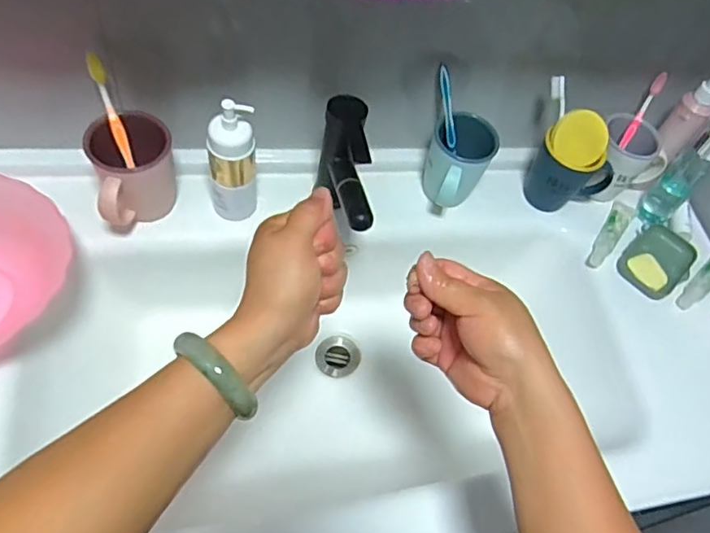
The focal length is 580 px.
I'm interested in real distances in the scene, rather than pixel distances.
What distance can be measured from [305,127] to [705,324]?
24.07 inches

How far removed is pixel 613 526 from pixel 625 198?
64.2cm

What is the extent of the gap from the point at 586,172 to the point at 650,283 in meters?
0.179

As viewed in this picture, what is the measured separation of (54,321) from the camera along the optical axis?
64.3cm

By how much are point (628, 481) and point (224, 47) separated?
713mm

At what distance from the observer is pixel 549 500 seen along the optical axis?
1.134 feet

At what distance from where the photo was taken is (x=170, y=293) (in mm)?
747

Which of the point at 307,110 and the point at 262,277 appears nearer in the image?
the point at 262,277

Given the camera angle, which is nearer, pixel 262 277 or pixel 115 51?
pixel 262 277

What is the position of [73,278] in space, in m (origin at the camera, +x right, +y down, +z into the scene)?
(-0.304, 0.013, 0.668)

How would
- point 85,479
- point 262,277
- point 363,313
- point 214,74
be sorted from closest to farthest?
point 85,479
point 262,277
point 214,74
point 363,313

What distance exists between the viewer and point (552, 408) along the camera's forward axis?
354 mm

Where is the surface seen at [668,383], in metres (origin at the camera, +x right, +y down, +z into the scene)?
(0.402, 0.150, 0.702)

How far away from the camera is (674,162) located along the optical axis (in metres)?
0.775

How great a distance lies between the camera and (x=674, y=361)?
713 mm

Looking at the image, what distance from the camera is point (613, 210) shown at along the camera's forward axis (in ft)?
2.714

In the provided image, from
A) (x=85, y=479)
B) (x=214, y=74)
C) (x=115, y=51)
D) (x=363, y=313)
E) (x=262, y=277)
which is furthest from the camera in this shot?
(x=363, y=313)

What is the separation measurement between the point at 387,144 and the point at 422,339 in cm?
48.2

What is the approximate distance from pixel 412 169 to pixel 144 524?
577mm

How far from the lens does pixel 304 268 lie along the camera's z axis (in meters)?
0.399

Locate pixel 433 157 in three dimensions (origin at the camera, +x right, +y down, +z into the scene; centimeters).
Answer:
(10.1, -13.9, 73.0)

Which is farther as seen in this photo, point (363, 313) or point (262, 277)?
point (363, 313)

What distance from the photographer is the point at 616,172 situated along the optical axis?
30.28 inches
